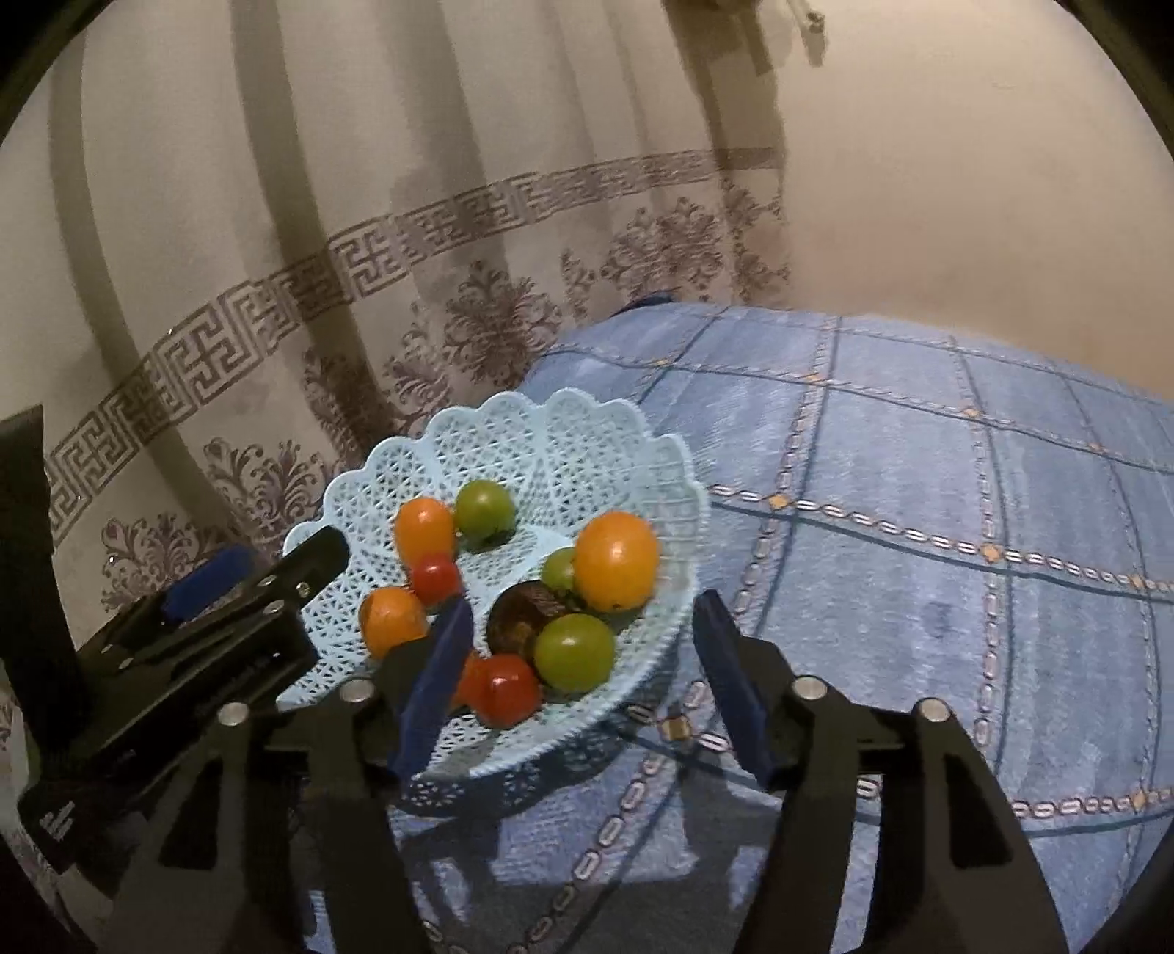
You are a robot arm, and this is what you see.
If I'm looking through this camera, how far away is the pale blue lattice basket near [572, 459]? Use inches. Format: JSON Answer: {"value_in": 10.1}
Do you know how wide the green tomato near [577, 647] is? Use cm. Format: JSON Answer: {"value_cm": 2.9}
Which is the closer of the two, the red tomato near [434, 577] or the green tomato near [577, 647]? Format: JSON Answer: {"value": "green tomato"}
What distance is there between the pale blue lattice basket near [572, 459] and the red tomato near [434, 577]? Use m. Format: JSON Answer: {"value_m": 0.101}
